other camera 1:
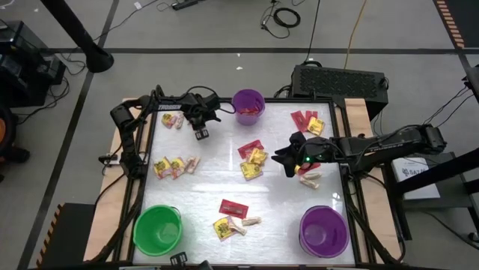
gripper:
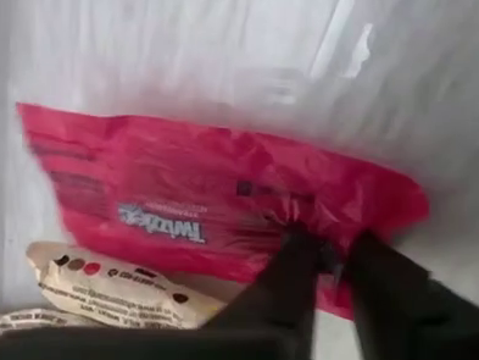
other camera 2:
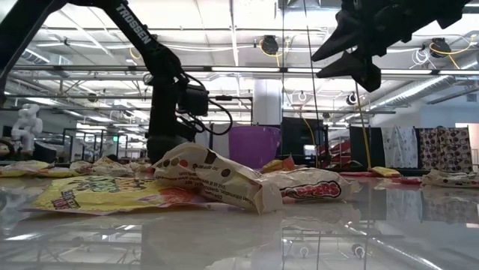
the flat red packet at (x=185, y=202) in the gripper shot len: 8.6 centimeters
